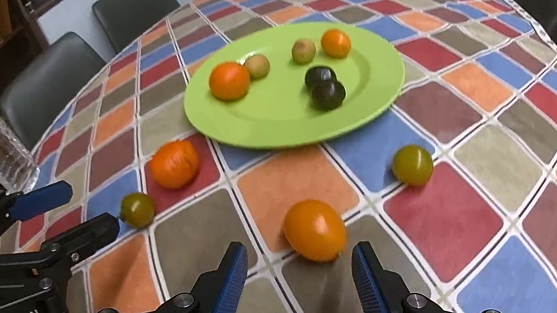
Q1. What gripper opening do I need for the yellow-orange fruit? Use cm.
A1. 3.8 cm.

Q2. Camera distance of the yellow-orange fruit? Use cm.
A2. 14.2 cm.

